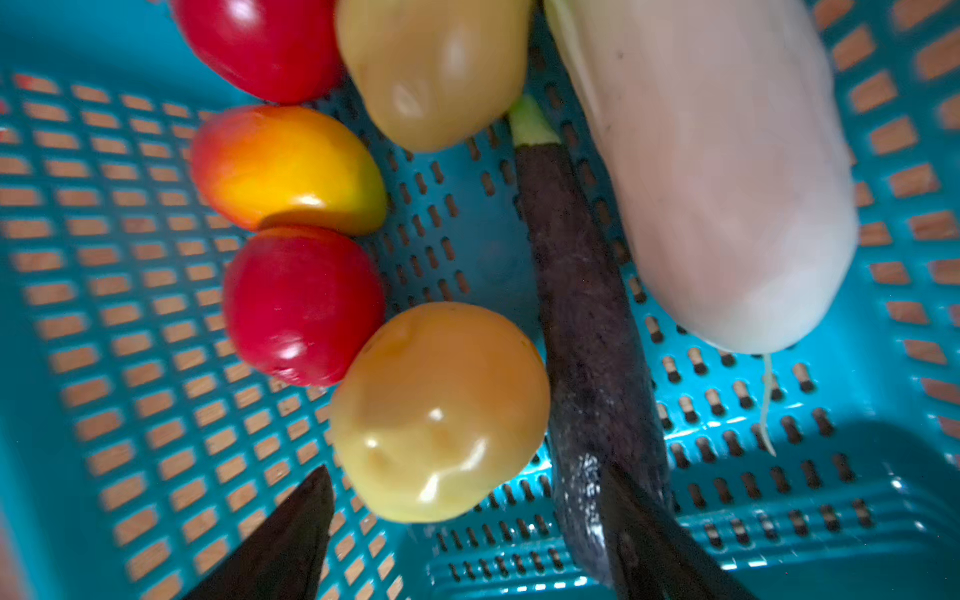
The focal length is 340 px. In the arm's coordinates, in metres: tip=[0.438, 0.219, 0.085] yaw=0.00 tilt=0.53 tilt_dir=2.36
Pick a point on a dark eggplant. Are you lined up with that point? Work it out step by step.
Dark eggplant: at (605, 419)
Spot straight below the gripper: (472, 468)
Error right in the image: about 0.036 m
Error up in the image: about 0.014 m
Image right, in the arm's axes = (cos(yaw), sin(yaw)) = (cos(0.00), sin(0.00)) = (1.000, 0.000)
Image up, in the arm's axes = (-sin(yaw), cos(yaw)) = (0.000, 1.000)
Move = error right * image right + error up * image up = 0.036 * (1.000, 0.000) + 0.014 * (0.000, 1.000) = (0.036, 0.014) m
Goal = tip + move = (0.438, 0.219) + (0.036, 0.014) = (0.474, 0.233) m
Length of the move = sqrt(0.036^2 + 0.014^2) = 0.039 m
Lined up (within 0.02 m)? 0.039 >= 0.02, so no
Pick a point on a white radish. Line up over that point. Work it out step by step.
White radish: at (705, 80)
Spot straight below the gripper: (472, 468)
Error right in the image: about 0.054 m
Error up in the image: about 0.095 m
Image right, in the arm's axes = (cos(yaw), sin(yaw)) = (cos(0.00), sin(0.00)) = (1.000, 0.000)
Image up, in the arm's axes = (-sin(yaw), cos(yaw)) = (0.000, 1.000)
Move = error right * image right + error up * image up = 0.054 * (1.000, 0.000) + 0.095 * (0.000, 1.000) = (0.054, 0.095) m
Goal = tip + move = (0.438, 0.219) + (0.054, 0.095) = (0.492, 0.314) m
Length of the move = sqrt(0.054^2 + 0.095^2) = 0.109 m
Lined up to begin with (within 0.02 m)? 0.109 >= 0.02, so no
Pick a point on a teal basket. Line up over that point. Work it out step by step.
Teal basket: at (158, 446)
Spot straight below the gripper: (472, 468)
Error right in the image: about -0.106 m
Error up in the image: about -0.002 m
Image right, in the arm's axes = (cos(yaw), sin(yaw)) = (cos(0.00), sin(0.00)) = (1.000, 0.000)
Image up, in the arm's axes = (-sin(yaw), cos(yaw)) = (0.000, 1.000)
Move = error right * image right + error up * image up = -0.106 * (1.000, 0.000) + (-0.002) * (0.000, 1.000) = (-0.106, -0.002) m
Goal = tip + move = (0.438, 0.219) + (-0.106, -0.002) = (0.332, 0.217) m
Length of the move = sqrt((-0.106)^2 + (-0.002)^2) = 0.106 m
Lined up to begin with (within 0.02 m)? 0.106 >= 0.02, so no
